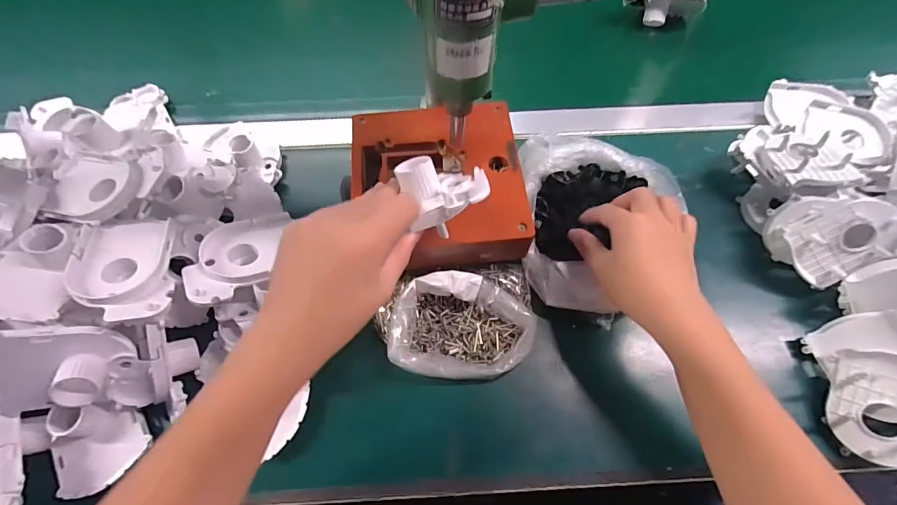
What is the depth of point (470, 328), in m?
0.35
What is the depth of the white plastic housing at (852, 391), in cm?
33.4
